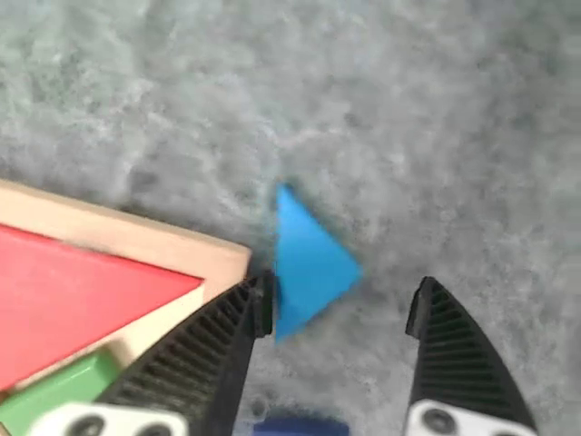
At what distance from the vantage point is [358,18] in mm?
116

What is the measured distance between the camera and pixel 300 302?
0.121 m

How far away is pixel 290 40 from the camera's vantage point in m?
0.117

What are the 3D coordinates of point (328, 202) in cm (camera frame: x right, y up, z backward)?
(1.3, 0.4, -12.5)

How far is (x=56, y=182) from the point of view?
12.1 centimetres

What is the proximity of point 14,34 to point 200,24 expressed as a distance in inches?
2.02

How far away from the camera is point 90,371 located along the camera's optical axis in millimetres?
120

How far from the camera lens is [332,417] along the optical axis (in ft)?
0.457

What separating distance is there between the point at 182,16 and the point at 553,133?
0.114 metres

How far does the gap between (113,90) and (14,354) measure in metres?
0.080

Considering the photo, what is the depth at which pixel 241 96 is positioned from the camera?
11.9 cm

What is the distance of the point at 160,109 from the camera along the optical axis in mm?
119

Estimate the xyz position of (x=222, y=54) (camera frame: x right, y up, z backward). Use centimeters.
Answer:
(-1.8, 4.5, -11.7)

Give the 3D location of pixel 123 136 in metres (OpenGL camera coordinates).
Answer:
(-0.047, 0.022, -0.120)

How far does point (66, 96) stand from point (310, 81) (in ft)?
0.226

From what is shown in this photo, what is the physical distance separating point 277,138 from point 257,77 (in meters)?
0.018

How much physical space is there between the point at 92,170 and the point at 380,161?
0.085 meters

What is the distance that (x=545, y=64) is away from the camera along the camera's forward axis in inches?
4.75
